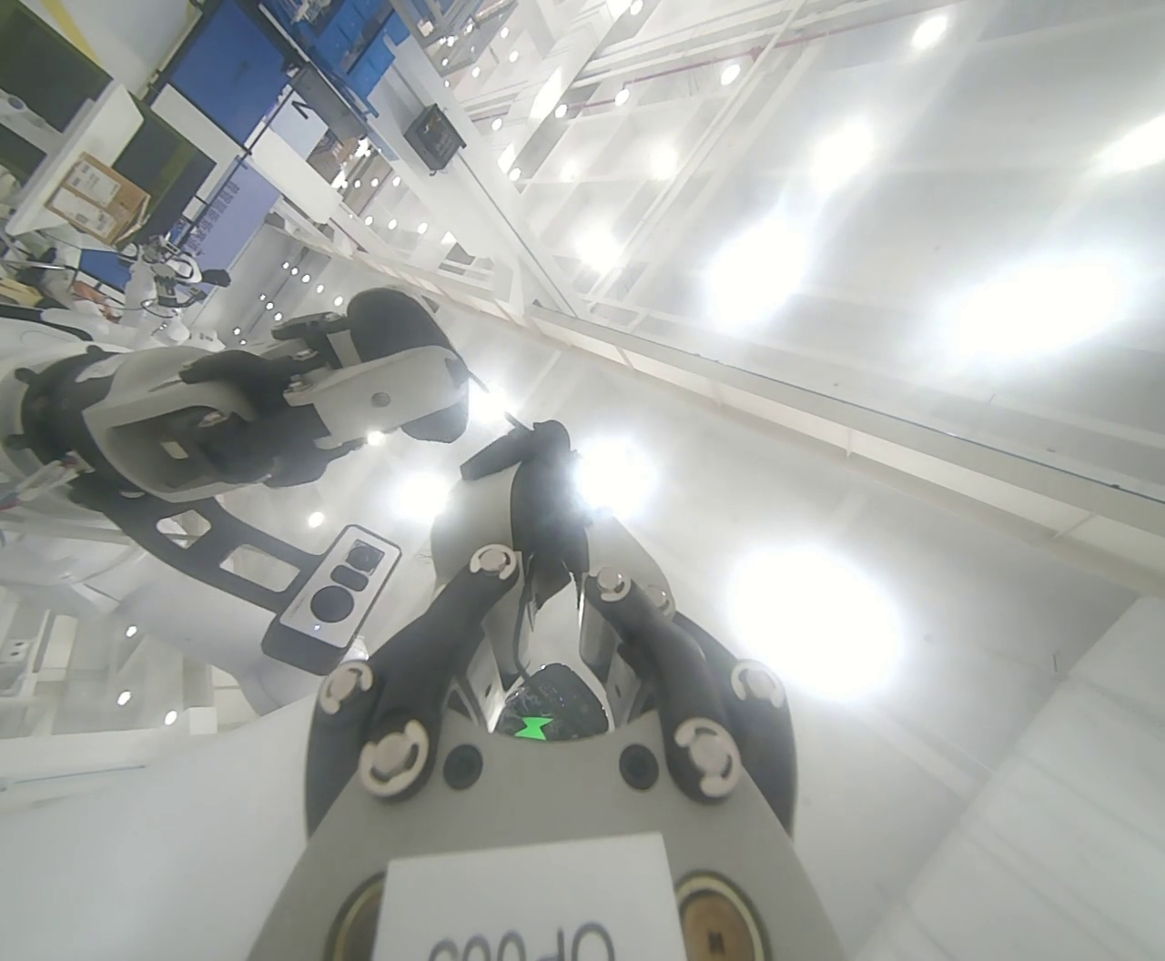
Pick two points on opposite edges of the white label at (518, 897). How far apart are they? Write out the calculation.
Actual size ≈ 3.7 cm
Endpoints: (384, 897), (673, 897)
Size in pixels = 673 - 384 = 289 px
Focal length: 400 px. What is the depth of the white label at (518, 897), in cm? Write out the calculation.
Distance = focal length × actual size / size in pixels = 400 × 3.7 / 289 = 5.1 cm
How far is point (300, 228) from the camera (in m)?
5.717
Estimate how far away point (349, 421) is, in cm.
14.7
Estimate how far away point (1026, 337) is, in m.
1.856
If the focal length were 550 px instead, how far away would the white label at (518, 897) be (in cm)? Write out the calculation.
Distance = focal length × actual size / size in pixels = 550 × 3.7 / 289 = 7.0 cm
